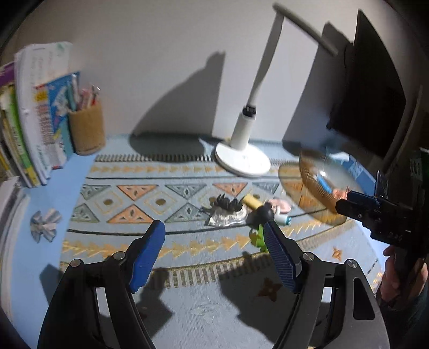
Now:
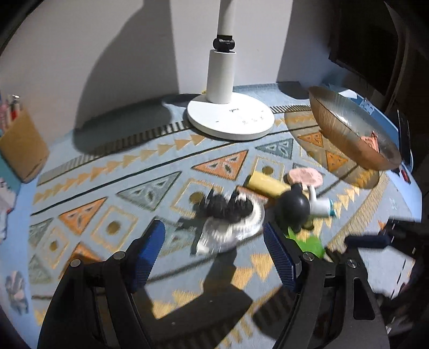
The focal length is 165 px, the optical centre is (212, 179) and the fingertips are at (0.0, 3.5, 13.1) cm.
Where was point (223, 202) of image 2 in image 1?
[228, 200]
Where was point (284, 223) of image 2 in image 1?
[257, 221]
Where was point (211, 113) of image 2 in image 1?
[230, 155]
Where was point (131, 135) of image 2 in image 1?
[176, 154]
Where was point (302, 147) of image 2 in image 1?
[284, 189]
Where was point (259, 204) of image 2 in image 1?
[246, 209]
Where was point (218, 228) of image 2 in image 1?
[222, 213]
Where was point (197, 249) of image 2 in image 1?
[209, 221]
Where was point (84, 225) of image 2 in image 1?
[139, 196]
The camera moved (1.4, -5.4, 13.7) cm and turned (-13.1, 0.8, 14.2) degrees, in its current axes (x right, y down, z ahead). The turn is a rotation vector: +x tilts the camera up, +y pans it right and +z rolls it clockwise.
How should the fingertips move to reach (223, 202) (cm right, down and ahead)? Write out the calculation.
In image 1: (228, 200)
Lens distortion: small
Without the rotation = (228, 200) rotated by (13.1, -0.8, -14.2) degrees = (226, 158)
Disparity in y = 158 − 202 = -44 px
Pixels from centre = 158 − 179 = -21 px
Depth = (focal length × move down − pixels from centre × move ahead) / disparity = (165 × (-5.4) − (-21) × 13.7) / (-44) = (-891 − (-287.7)) / (-44) = -603.3 / (-44) = 13.7 cm
Right of the camera = (x − centre x) × depth / focal length = (223 − 212) × 13.7 / 165 = 0.9 cm
Down from the camera = (y − centre y) × depth / focal length = (202 − 179) × 13.7 / 165 = 1.9 cm
Offset = (right, down, depth) − fingertips = (0.9, 1.9, 13.7) − (0.0, 3.5, 13.1) = (0.9, -1.6, 0.6) cm
If I closed now, would that point be between the fingertips? maybe
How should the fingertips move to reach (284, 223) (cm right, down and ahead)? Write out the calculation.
In image 1: (257, 221)
Lens distortion: small
Without the rotation = (257, 221) rotated by (13.1, -0.8, -14.2) degrees = (258, 171)
Disparity in y = 171 − 223 = -52 px
Pixels from centre = 171 − 179 = -8 px
Depth = (focal length × move down − pixels from centre × move ahead) / disparity = (165 × (-5.4) − (-8) × 13.7) / (-52) = (-891 − (-109.6)) / (-52) = -781.4 / (-52) = 15.0 cm
Right of the camera ≈ 7.2 cm
Down from the camera ≈ 4.4 cm
Offset = (right, down, depth) − fingertips = (7.2, 4.4, 15.0) − (0.0, 3.5, 13.1) = (7.2, 0.9, 1.9) cm
If I closed now, would that point be between the fingertips? no
